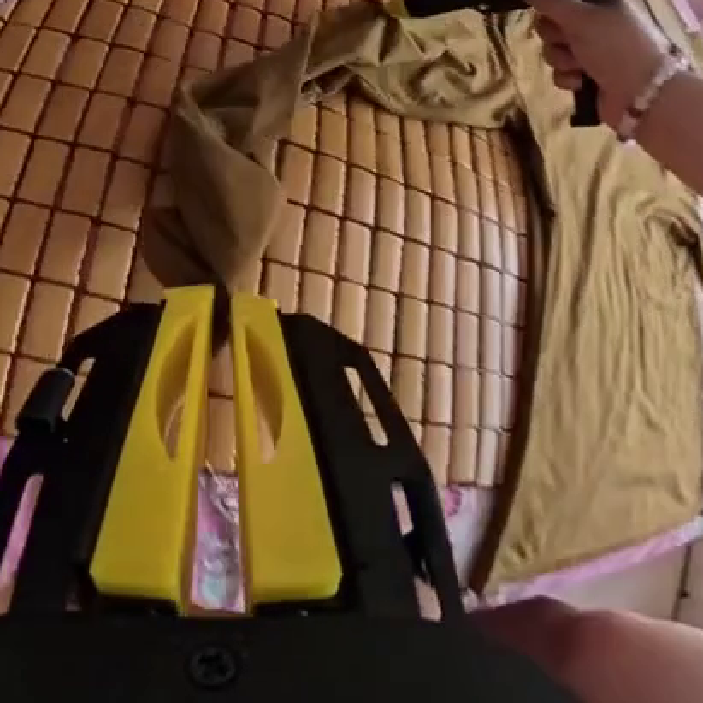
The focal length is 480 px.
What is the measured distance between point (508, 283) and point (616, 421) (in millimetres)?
214

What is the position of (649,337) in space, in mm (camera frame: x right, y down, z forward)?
(369, -6, 546)

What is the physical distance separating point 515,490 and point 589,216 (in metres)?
0.315

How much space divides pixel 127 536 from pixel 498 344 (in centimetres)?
34.9

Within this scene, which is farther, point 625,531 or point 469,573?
point 625,531

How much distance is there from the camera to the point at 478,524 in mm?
353

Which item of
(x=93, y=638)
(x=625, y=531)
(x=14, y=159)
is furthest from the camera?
(x=625, y=531)

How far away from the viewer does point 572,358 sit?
43.9 cm

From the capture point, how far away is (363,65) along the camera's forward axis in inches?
13.17

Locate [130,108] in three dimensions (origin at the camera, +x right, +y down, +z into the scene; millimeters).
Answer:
(-130, -148, 243)

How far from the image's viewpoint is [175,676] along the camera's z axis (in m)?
0.046

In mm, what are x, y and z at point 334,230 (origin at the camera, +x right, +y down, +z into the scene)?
(-10, -78, 305)

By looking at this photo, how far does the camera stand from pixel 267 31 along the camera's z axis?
304 millimetres

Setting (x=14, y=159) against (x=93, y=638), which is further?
(x=14, y=159)

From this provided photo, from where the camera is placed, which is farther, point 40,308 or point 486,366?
point 486,366

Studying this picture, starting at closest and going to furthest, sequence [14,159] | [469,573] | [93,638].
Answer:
[93,638]
[14,159]
[469,573]

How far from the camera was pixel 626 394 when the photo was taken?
0.495 m

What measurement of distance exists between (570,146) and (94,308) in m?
0.531

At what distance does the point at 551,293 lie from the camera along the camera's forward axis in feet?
1.378

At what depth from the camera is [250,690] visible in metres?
0.048

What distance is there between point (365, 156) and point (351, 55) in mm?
81

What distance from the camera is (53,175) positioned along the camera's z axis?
0.216 metres

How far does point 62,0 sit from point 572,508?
0.584 metres
